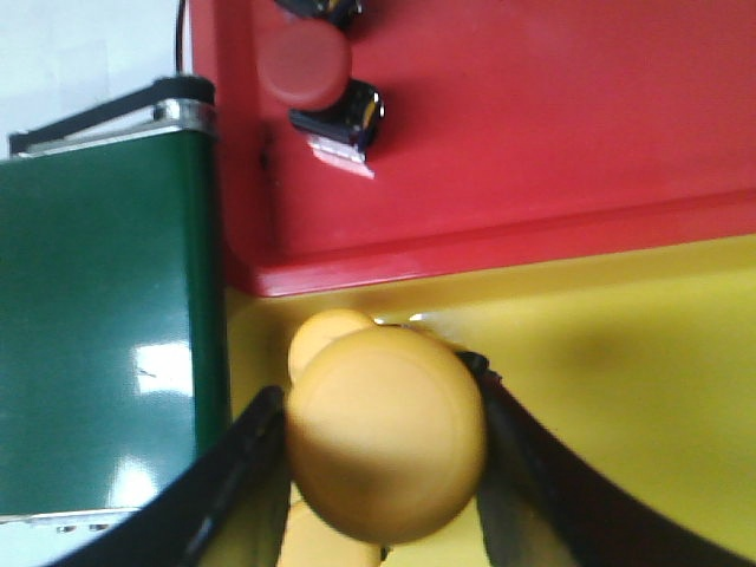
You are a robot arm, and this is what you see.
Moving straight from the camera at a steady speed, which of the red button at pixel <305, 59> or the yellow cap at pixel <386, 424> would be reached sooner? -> the yellow cap
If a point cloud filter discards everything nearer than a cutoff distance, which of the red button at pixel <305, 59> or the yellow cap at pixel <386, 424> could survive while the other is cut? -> the red button
